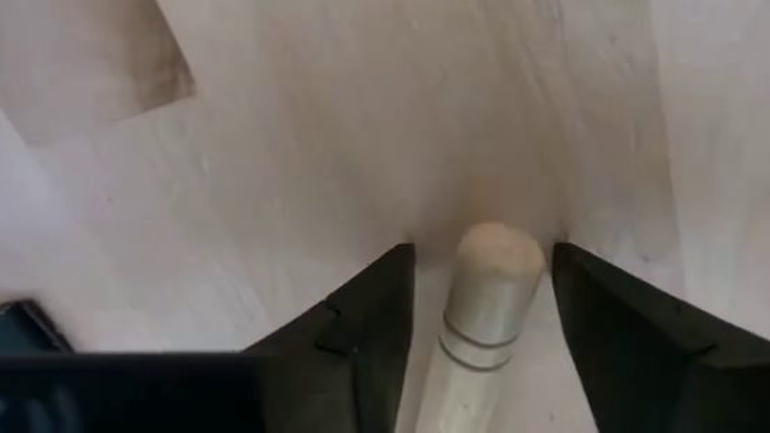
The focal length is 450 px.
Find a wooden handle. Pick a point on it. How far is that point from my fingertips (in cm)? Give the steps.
Where the fingertips would meet: pixel (482, 259), depth ≈ 10.9 cm
Wooden handle: pixel (500, 265), depth ≈ 10.2 cm
Forward = object depth − fingertip depth = 10.2 − 10.9 = -0.7 cm
Right of the fingertips ≈ 0.3 cm
Down from the fingertips ≈ 0.0 cm
Total distance = √(forward² + right² + down²) = √((-0.7)² + 0.3² + 0.0²) = 0.8 cm
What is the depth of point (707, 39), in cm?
9.1
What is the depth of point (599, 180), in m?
0.105
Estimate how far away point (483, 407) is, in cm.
12.2
